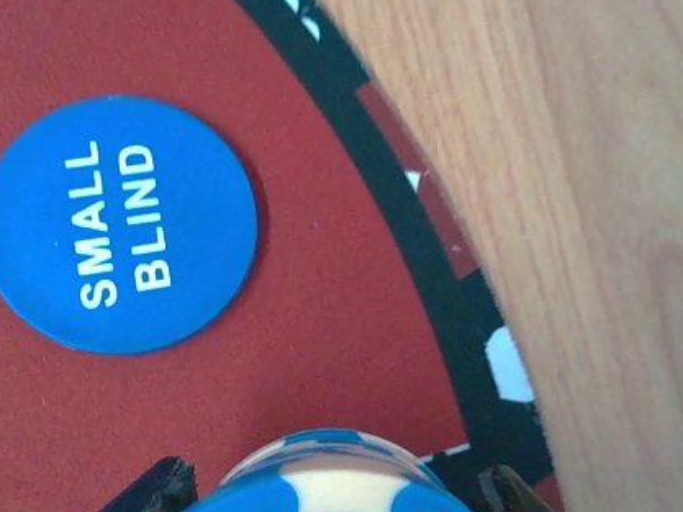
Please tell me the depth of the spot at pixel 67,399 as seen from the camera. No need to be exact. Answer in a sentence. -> It's 11 cm away.
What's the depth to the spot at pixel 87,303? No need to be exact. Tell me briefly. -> About 11 cm.
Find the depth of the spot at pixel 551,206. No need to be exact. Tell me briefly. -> Roughly 14 cm from the viewpoint.
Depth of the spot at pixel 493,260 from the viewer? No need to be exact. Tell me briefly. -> 13 cm.
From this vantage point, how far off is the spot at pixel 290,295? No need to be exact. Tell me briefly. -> Approximately 12 cm.
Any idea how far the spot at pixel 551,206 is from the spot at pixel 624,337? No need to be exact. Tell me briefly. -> Estimated: 3 cm.
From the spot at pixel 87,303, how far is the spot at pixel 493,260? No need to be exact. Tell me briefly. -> About 8 cm, straight-line.
